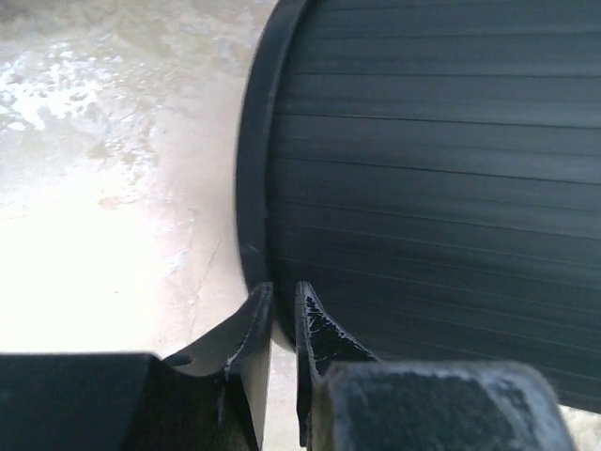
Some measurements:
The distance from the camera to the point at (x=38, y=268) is 252 mm.
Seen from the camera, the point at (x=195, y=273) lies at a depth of 290 mm.
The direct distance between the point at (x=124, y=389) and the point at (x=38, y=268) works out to 280 mm.
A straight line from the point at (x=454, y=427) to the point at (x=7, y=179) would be 306 mm long.
